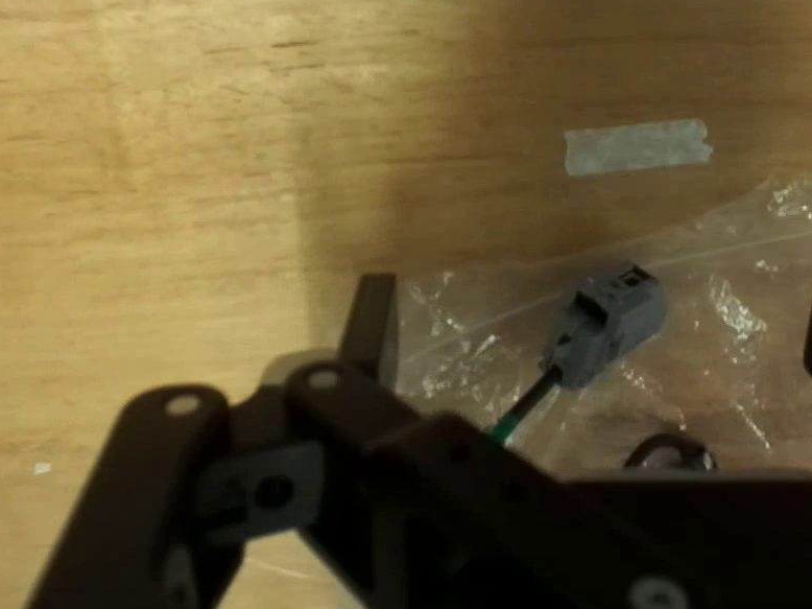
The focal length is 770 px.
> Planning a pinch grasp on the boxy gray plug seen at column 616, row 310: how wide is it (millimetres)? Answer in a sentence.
Measured across, the boxy gray plug seen at column 616, row 310 comes to 22 mm.
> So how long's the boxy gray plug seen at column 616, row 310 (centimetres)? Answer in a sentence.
Tip to tip, the boxy gray plug seen at column 616, row 310 measures about 4.1 cm.
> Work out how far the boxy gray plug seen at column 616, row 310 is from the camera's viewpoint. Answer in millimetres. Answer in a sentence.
The distance between the lens and the boxy gray plug seen at column 616, row 310 is 208 mm.
